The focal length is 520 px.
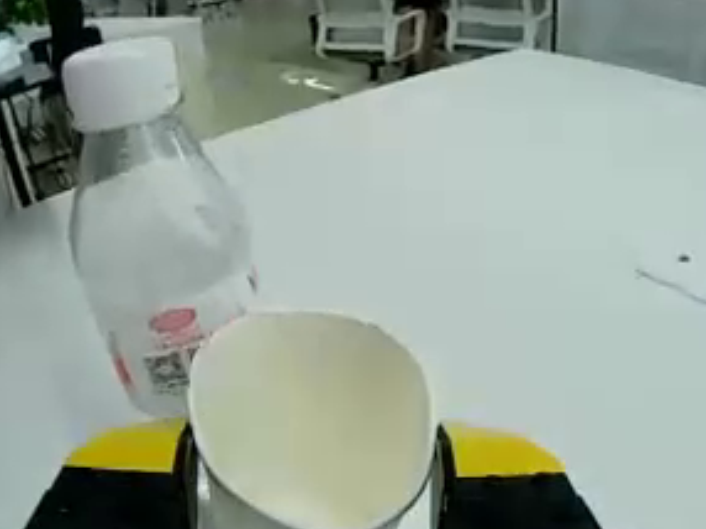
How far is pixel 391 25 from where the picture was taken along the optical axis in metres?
2.60

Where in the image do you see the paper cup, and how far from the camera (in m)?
(312, 451), 0.108 m

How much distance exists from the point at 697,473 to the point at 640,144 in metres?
0.41

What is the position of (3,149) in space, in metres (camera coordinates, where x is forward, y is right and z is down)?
(1.222, -1.002, -0.304)

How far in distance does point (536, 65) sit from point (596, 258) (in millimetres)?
582

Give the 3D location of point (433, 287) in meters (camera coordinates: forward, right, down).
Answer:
(0.316, 0.049, 0.015)

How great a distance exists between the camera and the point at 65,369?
0.26 meters

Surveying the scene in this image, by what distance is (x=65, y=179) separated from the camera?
2.29 metres

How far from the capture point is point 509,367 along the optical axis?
0.26m

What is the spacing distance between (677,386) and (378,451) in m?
0.20

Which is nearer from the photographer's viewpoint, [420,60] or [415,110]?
[415,110]

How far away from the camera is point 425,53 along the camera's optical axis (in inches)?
111.99

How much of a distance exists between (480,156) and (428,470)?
0.41 metres

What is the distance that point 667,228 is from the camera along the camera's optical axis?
0.35 m

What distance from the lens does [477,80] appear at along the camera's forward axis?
719 millimetres

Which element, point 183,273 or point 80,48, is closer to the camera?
point 183,273

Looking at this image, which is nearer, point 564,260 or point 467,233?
point 564,260

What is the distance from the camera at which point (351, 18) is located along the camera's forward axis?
2806 mm

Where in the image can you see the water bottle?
(151, 248)
